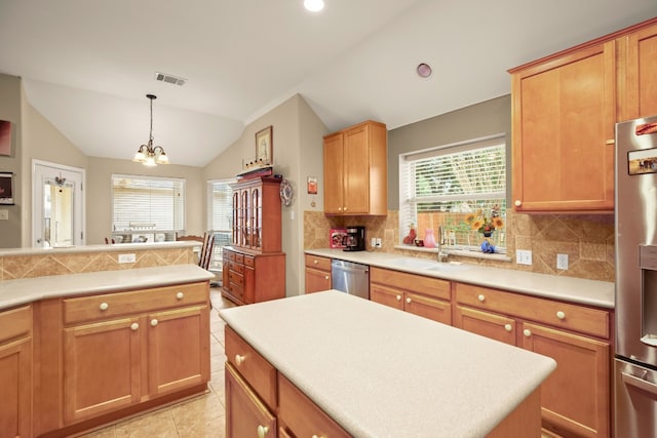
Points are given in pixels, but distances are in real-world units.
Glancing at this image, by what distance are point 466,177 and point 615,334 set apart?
1.91 m

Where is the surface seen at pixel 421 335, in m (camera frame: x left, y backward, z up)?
(-0.34, -1.12, -0.43)

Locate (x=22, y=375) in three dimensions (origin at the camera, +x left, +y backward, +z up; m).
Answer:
(1.72, -1.71, -0.88)

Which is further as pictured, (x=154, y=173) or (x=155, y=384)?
(x=154, y=173)

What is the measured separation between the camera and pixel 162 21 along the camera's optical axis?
8.75 feet

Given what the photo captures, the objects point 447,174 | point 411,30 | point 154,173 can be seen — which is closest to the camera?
point 411,30

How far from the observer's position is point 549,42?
2.23 meters

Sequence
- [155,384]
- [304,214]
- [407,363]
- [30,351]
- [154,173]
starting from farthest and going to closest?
[154,173]
[304,214]
[155,384]
[30,351]
[407,363]

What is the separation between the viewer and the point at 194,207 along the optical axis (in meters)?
6.54

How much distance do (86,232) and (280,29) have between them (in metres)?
5.01

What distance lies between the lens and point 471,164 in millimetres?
3104

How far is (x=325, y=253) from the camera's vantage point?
3748mm

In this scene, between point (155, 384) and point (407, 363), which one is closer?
point (407, 363)

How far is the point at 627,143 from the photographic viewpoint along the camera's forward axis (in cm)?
149

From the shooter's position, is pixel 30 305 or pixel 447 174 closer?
pixel 30 305

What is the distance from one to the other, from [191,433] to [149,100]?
14.4 ft

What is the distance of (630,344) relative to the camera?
57.9 inches

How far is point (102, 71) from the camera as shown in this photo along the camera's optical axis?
3570mm

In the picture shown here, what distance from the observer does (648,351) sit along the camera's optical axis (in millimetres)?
1424

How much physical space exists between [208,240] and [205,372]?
2.42 metres

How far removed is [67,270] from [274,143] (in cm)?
303

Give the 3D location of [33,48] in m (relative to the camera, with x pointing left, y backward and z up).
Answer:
(2.99, -3.09, 1.73)

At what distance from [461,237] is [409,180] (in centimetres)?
95
